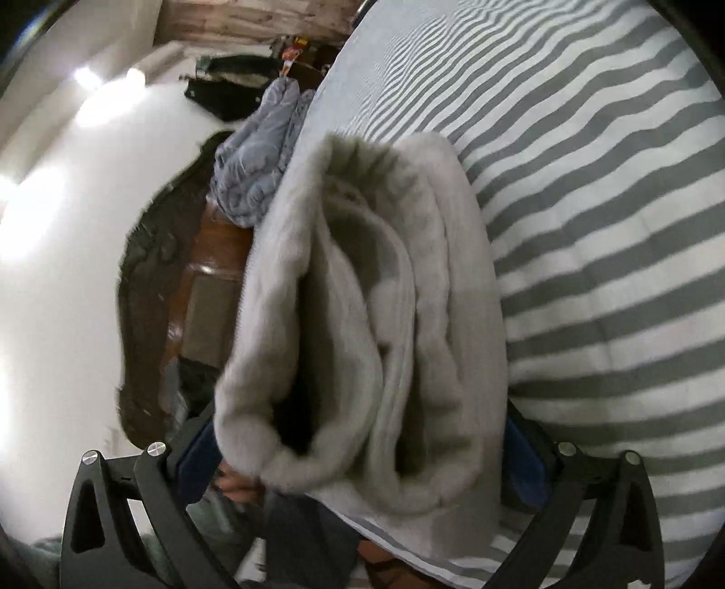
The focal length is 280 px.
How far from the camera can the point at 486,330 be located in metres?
0.083

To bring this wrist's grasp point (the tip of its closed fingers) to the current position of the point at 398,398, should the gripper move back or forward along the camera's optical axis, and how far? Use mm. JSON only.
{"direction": "back", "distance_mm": 57}

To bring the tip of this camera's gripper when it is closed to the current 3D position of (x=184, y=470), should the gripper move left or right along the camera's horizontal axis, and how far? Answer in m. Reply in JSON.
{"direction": "left", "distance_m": 0.054}

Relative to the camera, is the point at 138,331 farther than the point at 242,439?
Yes

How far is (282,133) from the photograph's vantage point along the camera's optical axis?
3.348ft

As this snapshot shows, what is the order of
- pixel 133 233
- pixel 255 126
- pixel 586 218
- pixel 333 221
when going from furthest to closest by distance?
pixel 133 233 > pixel 255 126 > pixel 333 221 > pixel 586 218

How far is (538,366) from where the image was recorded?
7.3cm

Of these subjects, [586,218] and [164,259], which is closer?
[586,218]

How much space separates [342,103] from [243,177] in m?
0.809

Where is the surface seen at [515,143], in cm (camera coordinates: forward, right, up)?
(8.8, 6.4, 6.7)

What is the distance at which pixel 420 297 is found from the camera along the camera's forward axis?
0.281 ft

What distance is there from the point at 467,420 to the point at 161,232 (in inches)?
71.35

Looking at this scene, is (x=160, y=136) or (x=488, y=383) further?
(x=160, y=136)

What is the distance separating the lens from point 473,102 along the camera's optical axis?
113 mm

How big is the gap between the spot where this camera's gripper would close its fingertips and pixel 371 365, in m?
0.060

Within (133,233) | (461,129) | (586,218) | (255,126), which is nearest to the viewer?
(586,218)

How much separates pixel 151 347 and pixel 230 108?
1957mm

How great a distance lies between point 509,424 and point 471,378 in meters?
0.022

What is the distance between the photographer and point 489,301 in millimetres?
86

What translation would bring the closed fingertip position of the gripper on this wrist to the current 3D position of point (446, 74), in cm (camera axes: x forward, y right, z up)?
(1.2, 6.1, 20.4)

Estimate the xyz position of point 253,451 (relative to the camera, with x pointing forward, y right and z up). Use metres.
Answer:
(0.061, -0.027, -0.037)

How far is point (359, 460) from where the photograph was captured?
0.067 meters

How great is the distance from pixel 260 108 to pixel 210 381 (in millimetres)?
1396

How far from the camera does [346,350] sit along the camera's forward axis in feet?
0.245

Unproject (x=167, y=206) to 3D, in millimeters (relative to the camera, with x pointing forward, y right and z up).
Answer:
(1379, -1213, 634)

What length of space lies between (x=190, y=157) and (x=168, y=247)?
0.831 m

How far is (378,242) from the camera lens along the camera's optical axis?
0.094 metres
